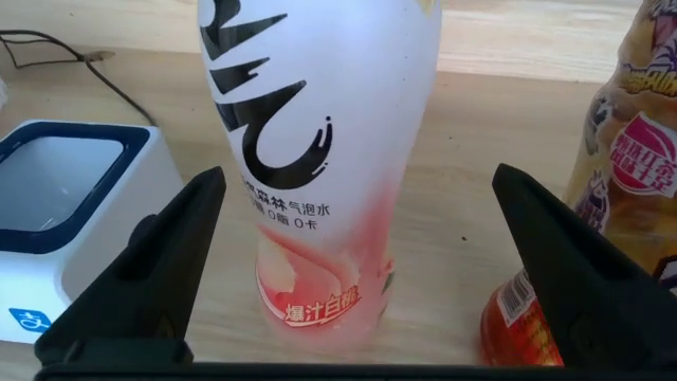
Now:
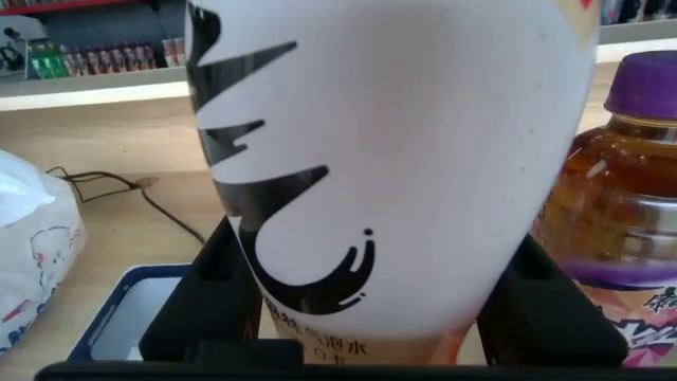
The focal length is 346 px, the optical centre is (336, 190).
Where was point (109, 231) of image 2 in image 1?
[42, 100]
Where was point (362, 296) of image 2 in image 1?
moved
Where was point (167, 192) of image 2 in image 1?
[121, 68]
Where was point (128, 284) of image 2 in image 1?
[21, 140]
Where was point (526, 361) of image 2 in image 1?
on the gripper
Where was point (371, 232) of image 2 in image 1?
moved
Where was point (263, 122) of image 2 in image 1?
moved
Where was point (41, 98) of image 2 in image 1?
out of view
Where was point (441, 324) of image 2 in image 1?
moved
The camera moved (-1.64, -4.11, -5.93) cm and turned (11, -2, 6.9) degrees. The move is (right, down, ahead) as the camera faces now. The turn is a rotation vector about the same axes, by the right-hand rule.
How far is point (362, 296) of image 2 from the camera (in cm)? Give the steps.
In image 1: it moved, so can't triangulate
Estimated depth ≈ 7.0 cm
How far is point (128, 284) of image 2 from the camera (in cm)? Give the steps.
In image 1: (21, 140)
Lens distortion: small
Without the rotation = (21, 140) rotated by (-11, 2, -6.9) degrees = (42, 243)
Parallax in x = 42 - 128 = -86 px
Pixels from centre = 42 - 336 = -294 px
Depth = (focal length * move right - pixels from centre * move ahead) / parallax = (346 * (-1.64) - (-294) * (-5.93)) / (-86) = (-567.44 - 1743.42) / (-86) = -2310.86 / (-86) = 26.9 cm
